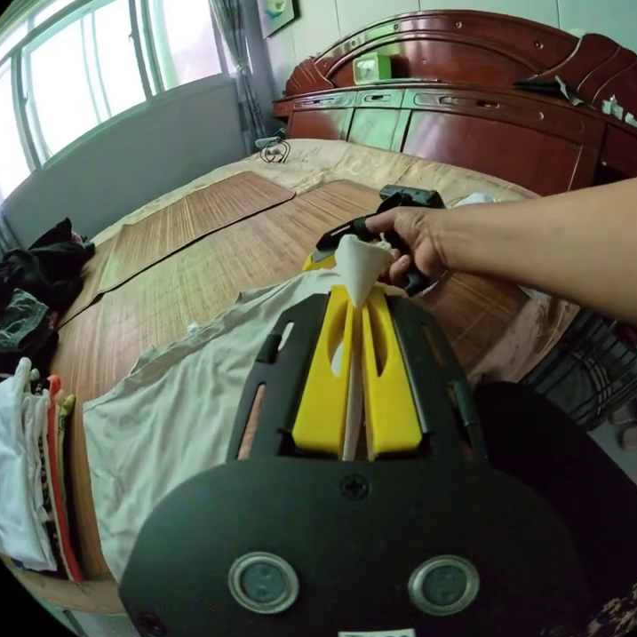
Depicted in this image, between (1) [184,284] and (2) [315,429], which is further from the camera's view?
(1) [184,284]

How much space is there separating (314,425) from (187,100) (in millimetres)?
2734

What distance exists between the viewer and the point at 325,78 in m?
1.166

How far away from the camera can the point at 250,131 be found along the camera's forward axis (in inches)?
75.59

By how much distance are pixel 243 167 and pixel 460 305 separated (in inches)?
60.67

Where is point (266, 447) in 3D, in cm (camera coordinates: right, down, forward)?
(-1.5, 3.5, 6.4)

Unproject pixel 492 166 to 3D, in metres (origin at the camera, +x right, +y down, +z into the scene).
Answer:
(0.536, -0.473, 0.560)

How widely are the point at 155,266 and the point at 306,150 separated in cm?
100.6

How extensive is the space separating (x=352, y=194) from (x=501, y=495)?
3.025 feet

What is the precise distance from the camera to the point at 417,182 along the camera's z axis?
27.91 inches

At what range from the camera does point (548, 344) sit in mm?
421

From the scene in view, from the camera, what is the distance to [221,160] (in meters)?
2.032

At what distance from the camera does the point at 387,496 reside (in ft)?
0.152

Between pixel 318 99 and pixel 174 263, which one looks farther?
pixel 318 99

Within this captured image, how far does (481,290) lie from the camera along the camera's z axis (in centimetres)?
41.7

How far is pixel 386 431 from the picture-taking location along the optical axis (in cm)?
6.5

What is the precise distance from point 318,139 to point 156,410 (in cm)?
155.4

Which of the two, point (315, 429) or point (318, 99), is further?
point (318, 99)

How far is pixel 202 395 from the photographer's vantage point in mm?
399

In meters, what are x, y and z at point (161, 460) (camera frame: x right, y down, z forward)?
(-0.258, 0.230, 0.330)

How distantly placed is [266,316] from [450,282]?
37.1 centimetres

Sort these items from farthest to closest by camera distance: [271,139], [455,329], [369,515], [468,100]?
1. [271,139]
2. [468,100]
3. [455,329]
4. [369,515]

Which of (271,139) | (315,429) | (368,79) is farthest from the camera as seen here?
(271,139)
